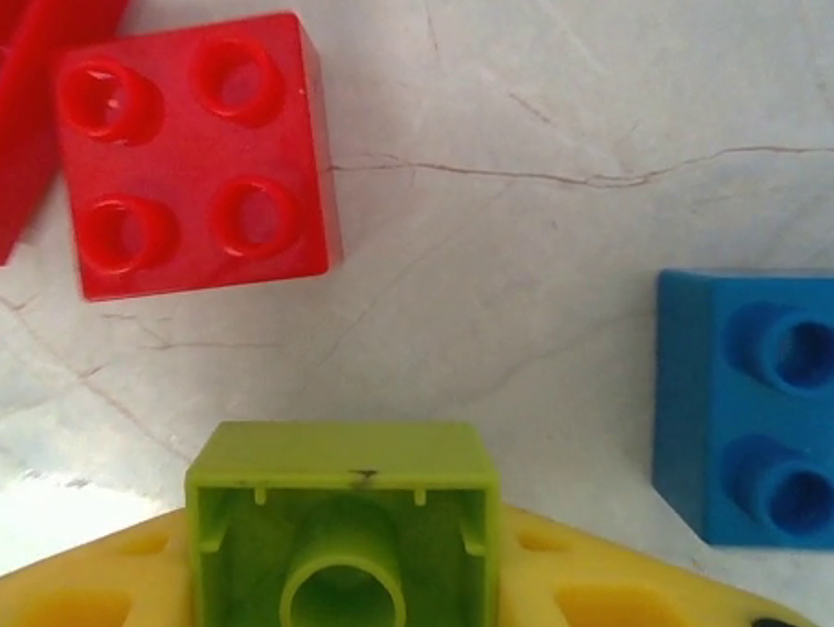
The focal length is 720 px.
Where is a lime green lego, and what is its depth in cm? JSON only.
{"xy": [344, 539], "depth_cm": 7.5}
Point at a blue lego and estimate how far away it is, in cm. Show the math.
Location: (796, 405)
Edge pixels: (788, 548), (795, 276)
Size in pixels = √((795 - 788)² + (548 - 276)²) = 272 px
Actual size ≈ 3.0 cm
Depth = focal length · actual size / size in pixels = 720 · 3.0 / 272 = 7.9 cm
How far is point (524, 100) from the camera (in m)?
0.100
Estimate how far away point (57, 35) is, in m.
0.088
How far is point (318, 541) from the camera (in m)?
0.076
